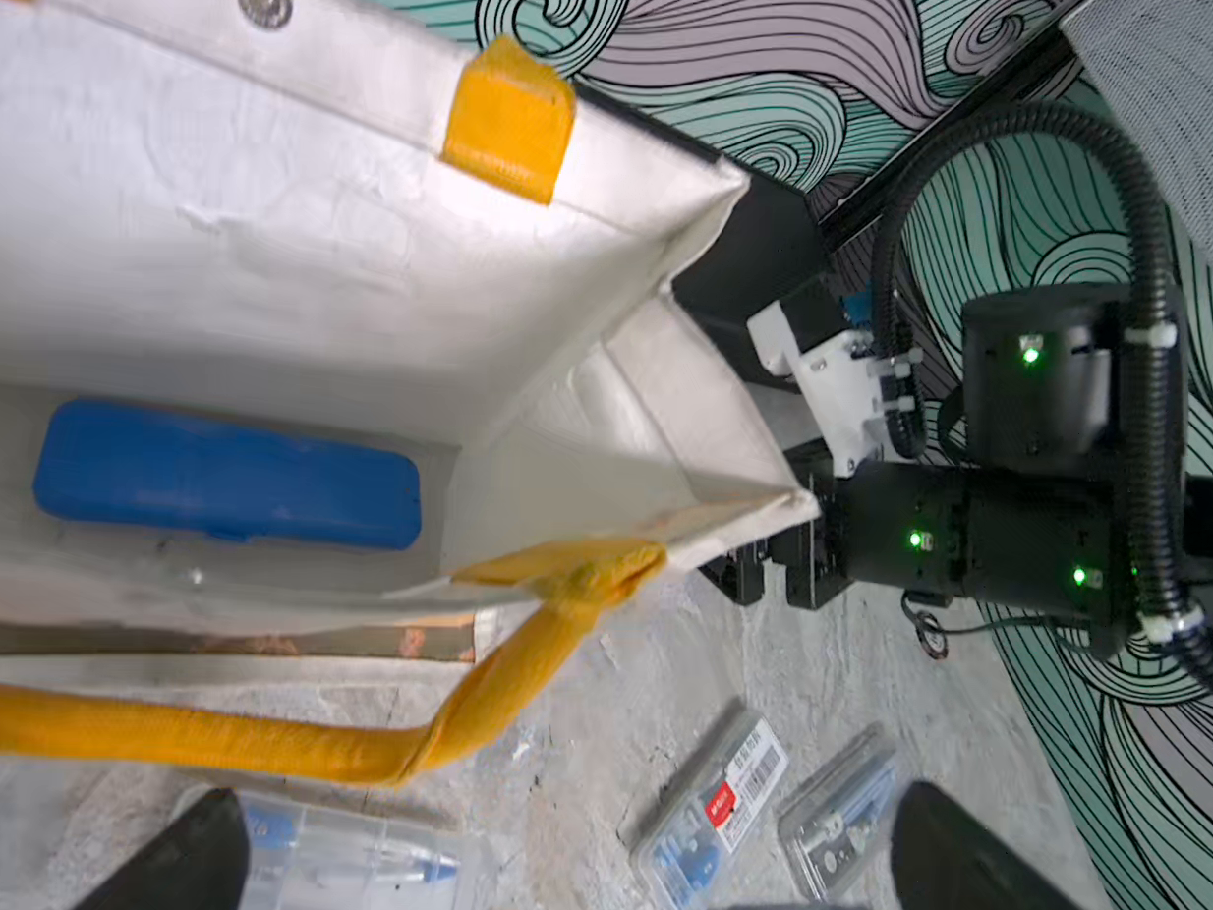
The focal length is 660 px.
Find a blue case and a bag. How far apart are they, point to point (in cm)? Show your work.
Blue case: at (134, 464), depth: about 27.4 cm
Bag: at (35, 153), depth: about 17.2 cm
Difference in the image plane: about 9.1 cm
Depth difference = 27.4 - 17.2 = 10.2 cm
Distance = sqrt(difference in the image plane^2 + depth difference^2) = sqrt(9.1^2 + 10.2^2) = 13.7 cm
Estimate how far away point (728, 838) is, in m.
0.368
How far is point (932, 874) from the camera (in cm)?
8.4
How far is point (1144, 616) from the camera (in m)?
0.227
